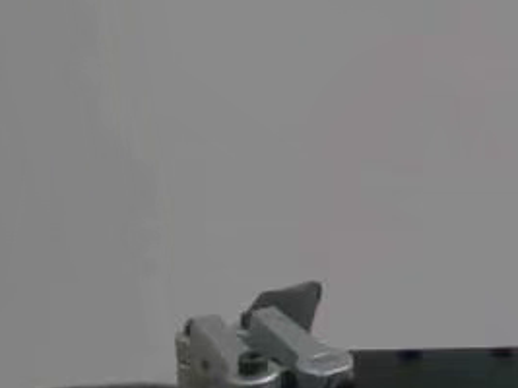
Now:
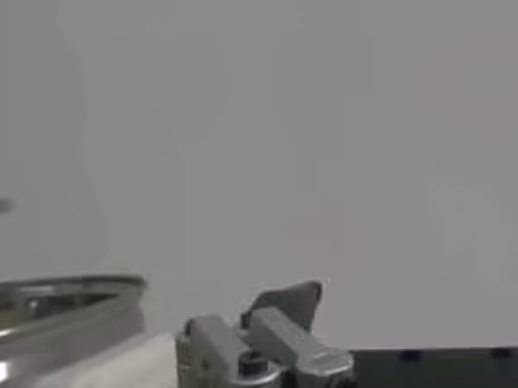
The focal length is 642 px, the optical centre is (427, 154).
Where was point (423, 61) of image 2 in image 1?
[484, 141]
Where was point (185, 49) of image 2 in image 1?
[247, 135]
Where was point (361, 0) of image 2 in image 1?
[420, 82]
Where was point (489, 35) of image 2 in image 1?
out of view
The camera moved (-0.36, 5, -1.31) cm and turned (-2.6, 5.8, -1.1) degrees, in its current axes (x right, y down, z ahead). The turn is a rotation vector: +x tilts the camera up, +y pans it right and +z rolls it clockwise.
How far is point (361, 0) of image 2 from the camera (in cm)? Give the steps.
Same point in image 1: (420, 82)
Lens distortion: small
Without the rotation = (420, 82) rotated by (2.6, -5.8, 1.1) degrees = (356, 51)
Shift in y = 51 - 0 = 51 px
Pixels from centre = 51 - 154 = -103 px
Depth = (focal length × move down - pixels from centre × move ahead) / shift = (642 × 5 - (-103) × (-1.31)) / 51 = (3210 - 134.93) / 51 = 3075.07 / 51 = 60.3 cm
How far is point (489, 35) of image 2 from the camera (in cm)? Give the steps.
Same point in image 1: out of view, so can't triangulate
Estimated depth ≈ 60.8 cm
